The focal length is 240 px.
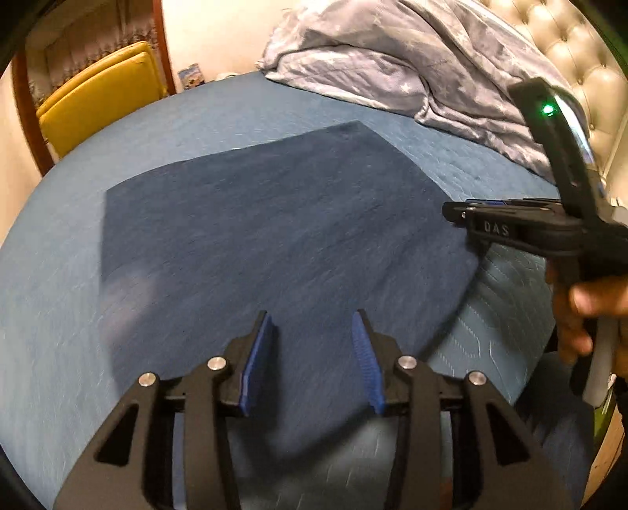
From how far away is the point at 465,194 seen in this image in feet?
0.857

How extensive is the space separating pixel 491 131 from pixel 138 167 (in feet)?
2.254

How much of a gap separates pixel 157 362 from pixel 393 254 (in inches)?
6.41

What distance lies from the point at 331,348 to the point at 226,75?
87.87 inches

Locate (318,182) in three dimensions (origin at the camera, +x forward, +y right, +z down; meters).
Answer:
(0.200, 0.003, -0.065)

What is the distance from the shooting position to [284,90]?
652mm

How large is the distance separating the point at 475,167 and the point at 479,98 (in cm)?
19.5

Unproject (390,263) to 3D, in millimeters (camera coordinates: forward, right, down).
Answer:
(153, 50, 3)

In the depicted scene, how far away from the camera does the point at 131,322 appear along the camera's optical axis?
0.117 meters

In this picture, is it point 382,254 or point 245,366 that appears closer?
point 245,366

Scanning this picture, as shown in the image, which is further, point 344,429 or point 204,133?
point 204,133

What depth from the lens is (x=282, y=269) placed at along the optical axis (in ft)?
0.484

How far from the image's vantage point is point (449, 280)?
0.146m

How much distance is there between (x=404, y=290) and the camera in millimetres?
142

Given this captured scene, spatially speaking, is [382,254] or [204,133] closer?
[382,254]

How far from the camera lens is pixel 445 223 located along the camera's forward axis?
173 millimetres

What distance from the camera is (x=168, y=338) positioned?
4.53 inches

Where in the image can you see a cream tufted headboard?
(569,43)
